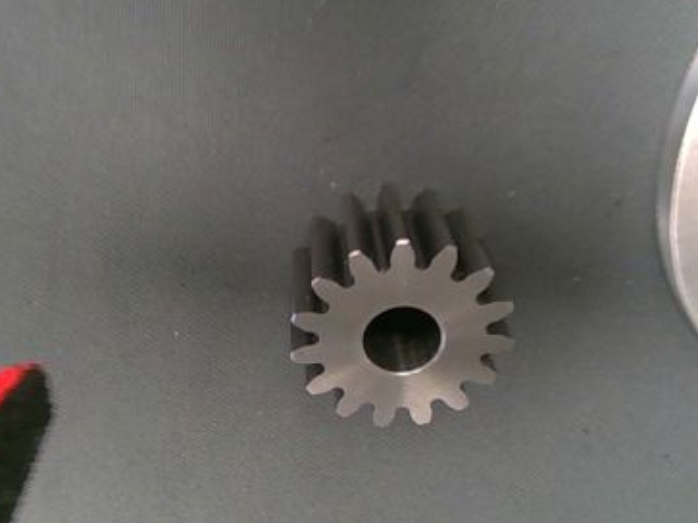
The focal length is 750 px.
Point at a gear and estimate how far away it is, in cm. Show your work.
Location: (395, 323)
Opposite edges: (295, 306), (512, 306)
Size in the image = 512 - 295 = 217 px
Real size: about 4.0 cm
Depth = focal length * real size / size in the image = 750 * 4.0 / 217 = 13.8 cm
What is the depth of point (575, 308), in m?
0.165
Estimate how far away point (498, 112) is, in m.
0.145
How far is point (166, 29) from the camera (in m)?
0.136
